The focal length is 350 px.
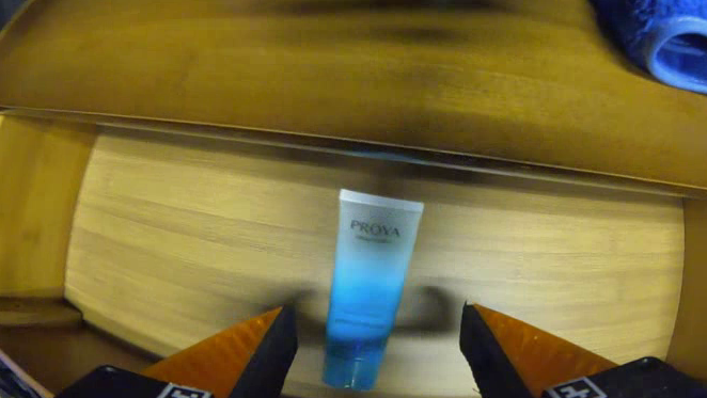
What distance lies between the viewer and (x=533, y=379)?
0.08 m

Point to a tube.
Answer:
(370,286)

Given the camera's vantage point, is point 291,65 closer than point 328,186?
Yes

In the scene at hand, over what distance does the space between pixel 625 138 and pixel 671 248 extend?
18.7 centimetres

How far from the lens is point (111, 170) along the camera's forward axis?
227 millimetres

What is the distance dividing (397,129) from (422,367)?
6.55 inches

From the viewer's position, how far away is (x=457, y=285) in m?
0.19

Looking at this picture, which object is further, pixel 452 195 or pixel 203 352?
pixel 452 195

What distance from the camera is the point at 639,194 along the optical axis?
187 mm

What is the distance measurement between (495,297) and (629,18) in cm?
17.7

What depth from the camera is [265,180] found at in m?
0.21

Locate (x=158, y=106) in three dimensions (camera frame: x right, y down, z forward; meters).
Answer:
(-0.068, -0.035, 0.103)

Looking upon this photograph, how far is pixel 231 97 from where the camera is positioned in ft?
0.33

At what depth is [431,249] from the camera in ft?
0.64

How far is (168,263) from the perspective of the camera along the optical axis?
0.684ft

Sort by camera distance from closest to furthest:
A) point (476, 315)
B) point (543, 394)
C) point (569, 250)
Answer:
point (543, 394)
point (476, 315)
point (569, 250)

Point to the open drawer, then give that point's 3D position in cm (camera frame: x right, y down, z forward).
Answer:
(188, 243), at (-10.8, 3.5, 20.9)

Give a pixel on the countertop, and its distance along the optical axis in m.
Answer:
[327, 62], 0.102 m

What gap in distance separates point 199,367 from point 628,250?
252 mm

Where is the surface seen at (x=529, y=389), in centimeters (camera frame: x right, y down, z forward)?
(4.4, 6.0, 7.1)
